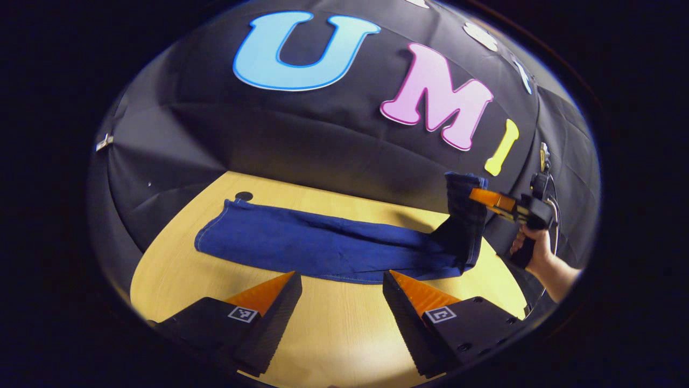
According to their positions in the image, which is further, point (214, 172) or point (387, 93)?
point (214, 172)

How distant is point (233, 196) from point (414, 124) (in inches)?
22.48

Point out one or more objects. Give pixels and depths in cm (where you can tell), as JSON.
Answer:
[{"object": "tabletop", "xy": [334, 333]}, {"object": "jeans", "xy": [322, 248], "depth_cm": 36.6}, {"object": "cuffs", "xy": [213, 237], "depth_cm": 28.6}]

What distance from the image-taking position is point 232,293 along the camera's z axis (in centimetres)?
20.2

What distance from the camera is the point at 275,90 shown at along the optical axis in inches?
12.65

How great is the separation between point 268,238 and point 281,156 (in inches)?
11.17

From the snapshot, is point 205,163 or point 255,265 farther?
point 205,163

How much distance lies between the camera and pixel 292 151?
473mm

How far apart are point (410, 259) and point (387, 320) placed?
0.648 ft

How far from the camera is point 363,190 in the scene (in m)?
0.60

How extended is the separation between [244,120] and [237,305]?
48.8 cm

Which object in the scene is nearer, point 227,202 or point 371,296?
point 371,296

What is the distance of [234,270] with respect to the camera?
24.5 centimetres

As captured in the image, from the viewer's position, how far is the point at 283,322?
0.08m

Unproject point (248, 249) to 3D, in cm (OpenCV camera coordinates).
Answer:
(-19.1, 12.0, 29.6)

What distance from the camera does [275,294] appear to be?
96 millimetres

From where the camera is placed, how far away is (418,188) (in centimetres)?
58.0

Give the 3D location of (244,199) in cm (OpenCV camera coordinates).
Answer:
(-29.1, 0.6, 44.8)
